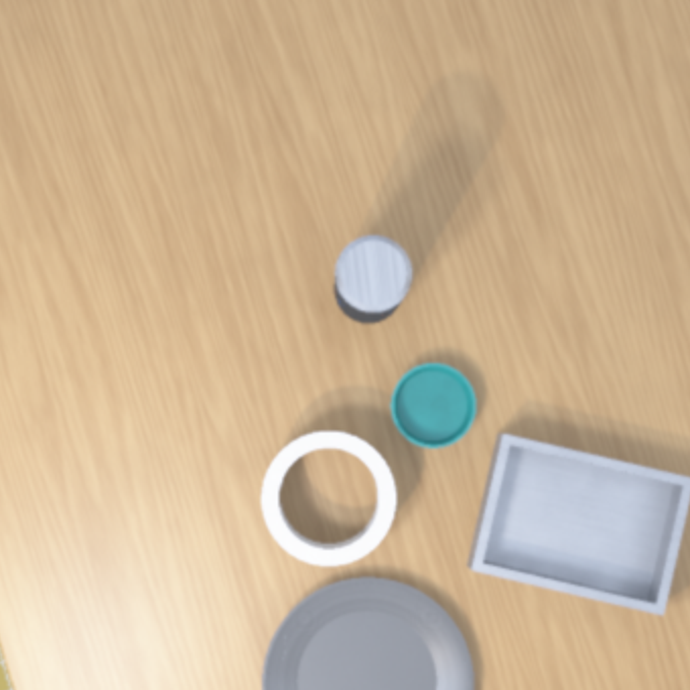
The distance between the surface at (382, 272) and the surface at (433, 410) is 16.8 cm.
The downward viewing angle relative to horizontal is 87 degrees.
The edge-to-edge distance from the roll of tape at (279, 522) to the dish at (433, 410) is 2.4 cm.
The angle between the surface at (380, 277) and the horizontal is 0 degrees.
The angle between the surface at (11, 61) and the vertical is 90 degrees.
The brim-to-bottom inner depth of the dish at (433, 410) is 1.5 cm.
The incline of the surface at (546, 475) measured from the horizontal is 0 degrees.
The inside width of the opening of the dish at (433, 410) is 6.0 cm.
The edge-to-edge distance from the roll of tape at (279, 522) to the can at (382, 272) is 8.6 cm.
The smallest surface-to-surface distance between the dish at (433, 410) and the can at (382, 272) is 4.4 cm.
